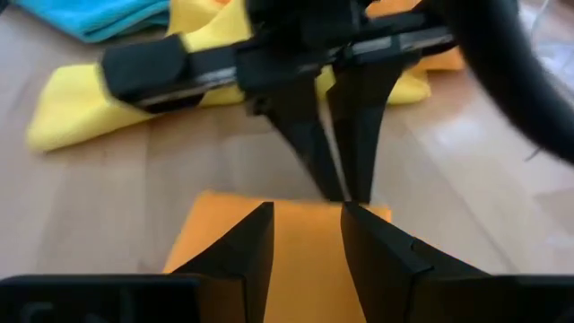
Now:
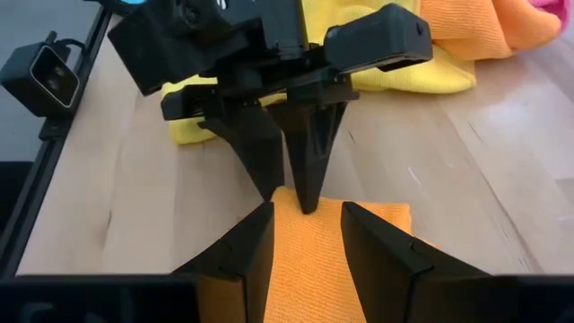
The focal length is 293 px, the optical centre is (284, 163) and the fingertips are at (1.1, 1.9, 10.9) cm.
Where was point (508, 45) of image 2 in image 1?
[460, 55]
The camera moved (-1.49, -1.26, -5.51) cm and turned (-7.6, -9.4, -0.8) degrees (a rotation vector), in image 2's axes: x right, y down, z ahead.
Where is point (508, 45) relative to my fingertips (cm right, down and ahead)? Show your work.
Match in image 1: (460, 55)
Lens distortion: small
Corrected for the turn = (460, 55) rotated by (7.6, 9.4, 0.8) degrees = (551, -6)
Parallax in y = -6 - 45 = -51 px
Pixels from centre = -6 - 163 = -169 px
Depth = (focal length · move down - pixels from centre · move ahead) / parallax = (293 · (-1.26) - (-169) · (-5.51)) / (-51) = (-369.18 - 931.19) / (-51) = -1300.37 / (-51) = 25.5 cm
Right of the camera ≈ 19.8 cm
Down from the camera ≈ -10.4 cm
Offset = (right, down, depth) - fingertips = (19.8, -10.4, 25.5) - (1.1, 1.9, 10.9) = (18.7, -12.3, 14.6) cm
Between the fingers? no
